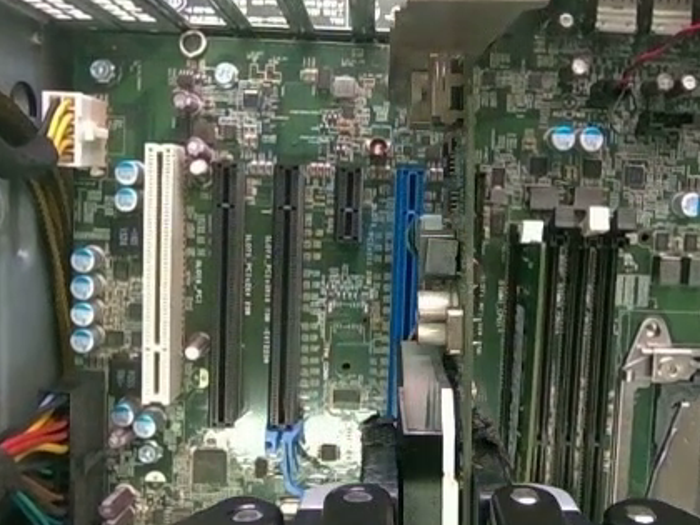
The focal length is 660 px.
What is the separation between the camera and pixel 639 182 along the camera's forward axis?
0.722ft

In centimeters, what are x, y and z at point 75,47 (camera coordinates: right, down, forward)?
(-9.2, -7.3, 22.3)

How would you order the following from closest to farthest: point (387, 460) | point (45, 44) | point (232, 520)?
point (232, 520) < point (387, 460) < point (45, 44)

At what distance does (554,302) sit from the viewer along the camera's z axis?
22.3cm

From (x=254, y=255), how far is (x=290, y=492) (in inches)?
3.33

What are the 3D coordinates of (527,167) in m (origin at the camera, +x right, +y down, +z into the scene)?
(0.061, -0.033, 0.221)

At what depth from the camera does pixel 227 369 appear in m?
0.230

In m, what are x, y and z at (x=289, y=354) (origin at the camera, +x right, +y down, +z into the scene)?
(-0.021, 0.031, 0.230)

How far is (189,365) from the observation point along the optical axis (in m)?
0.232

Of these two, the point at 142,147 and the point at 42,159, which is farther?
the point at 142,147

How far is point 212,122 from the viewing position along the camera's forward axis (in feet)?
0.735

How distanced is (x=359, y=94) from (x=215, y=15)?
0.171 ft

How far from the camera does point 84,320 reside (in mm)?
225

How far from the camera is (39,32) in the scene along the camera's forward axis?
0.702 ft

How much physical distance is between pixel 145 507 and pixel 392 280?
0.391 ft

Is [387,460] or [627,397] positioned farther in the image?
[627,397]

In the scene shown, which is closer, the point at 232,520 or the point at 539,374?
the point at 232,520

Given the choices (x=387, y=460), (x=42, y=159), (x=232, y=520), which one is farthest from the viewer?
(x=42, y=159)

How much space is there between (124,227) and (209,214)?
0.094 ft

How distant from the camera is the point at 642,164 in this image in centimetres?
22.0

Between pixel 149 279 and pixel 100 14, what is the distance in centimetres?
8.4

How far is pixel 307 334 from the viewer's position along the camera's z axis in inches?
9.08

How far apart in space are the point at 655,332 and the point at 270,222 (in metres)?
0.140
